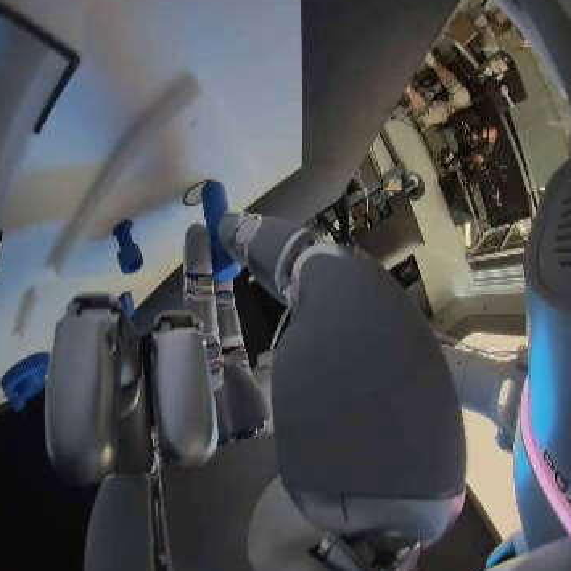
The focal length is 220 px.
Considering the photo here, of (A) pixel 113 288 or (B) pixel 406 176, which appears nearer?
(A) pixel 113 288

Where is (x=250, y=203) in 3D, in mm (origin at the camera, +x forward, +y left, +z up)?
(220, 36, 69)

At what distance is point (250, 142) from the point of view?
127 mm

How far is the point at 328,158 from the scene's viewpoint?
0.850 ft

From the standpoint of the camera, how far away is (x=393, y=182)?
1.272m

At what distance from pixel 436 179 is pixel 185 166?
306.7 cm

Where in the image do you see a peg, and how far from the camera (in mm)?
[127, 246], 95 mm

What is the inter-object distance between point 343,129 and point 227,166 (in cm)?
13.9

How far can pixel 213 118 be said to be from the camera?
0.090 m

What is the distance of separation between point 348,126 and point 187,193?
17.2 centimetres

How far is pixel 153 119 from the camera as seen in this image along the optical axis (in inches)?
2.62

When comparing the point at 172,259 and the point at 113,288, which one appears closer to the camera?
the point at 113,288

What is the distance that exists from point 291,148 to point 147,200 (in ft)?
0.402

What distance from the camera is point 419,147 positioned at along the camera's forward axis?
7.278ft

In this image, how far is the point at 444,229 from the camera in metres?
2.303

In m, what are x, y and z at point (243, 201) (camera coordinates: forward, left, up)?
(0.203, 0.040, 0.066)

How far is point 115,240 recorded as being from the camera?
102 mm

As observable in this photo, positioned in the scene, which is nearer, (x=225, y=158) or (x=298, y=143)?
(x=225, y=158)
